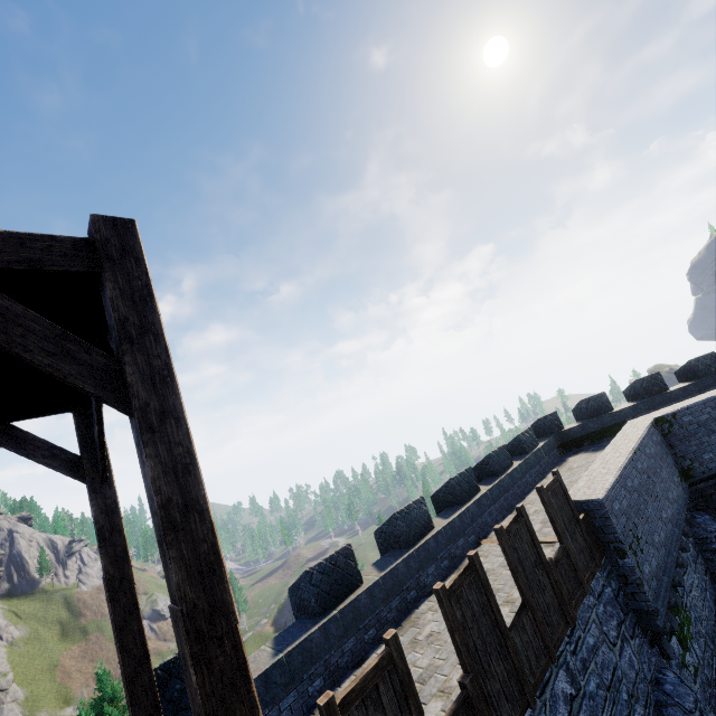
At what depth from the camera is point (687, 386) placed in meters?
17.9

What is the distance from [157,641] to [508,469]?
9429 cm

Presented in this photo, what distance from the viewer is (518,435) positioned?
15.9 m

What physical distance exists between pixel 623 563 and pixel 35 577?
109 metres

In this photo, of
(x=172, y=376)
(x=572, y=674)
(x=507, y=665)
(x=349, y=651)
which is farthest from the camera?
(x=349, y=651)

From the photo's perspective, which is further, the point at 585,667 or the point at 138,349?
the point at 585,667

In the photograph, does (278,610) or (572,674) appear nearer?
(572,674)

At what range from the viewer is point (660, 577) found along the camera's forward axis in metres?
8.85

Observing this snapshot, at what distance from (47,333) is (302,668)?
7.55 m

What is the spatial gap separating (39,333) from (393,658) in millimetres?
4883

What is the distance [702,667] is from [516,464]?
22.6ft

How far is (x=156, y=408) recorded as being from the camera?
8.61 feet

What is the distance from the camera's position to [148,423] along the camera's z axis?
101 inches

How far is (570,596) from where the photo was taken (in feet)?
22.8

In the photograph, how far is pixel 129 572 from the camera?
16.9ft

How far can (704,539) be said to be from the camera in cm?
1288

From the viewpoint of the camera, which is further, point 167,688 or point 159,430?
point 167,688

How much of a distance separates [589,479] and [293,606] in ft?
27.9

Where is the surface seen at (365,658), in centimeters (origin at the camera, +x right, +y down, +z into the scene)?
(15, 632, 753)

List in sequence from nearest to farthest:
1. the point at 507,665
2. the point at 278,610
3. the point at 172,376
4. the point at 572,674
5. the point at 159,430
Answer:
the point at 159,430
the point at 172,376
the point at 507,665
the point at 572,674
the point at 278,610

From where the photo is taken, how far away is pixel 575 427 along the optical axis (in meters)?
18.0

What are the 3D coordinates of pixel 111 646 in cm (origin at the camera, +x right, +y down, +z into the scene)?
(-4836, 5648, 7019)

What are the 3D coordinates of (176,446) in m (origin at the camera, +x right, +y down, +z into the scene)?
(-1.33, 0.65, 2.61)
